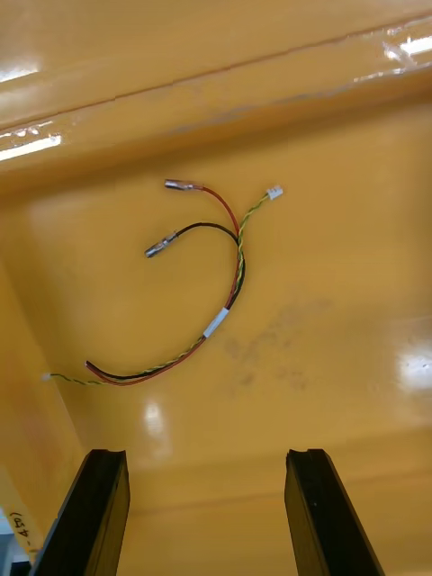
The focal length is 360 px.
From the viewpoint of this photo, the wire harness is 251 millimetres away.
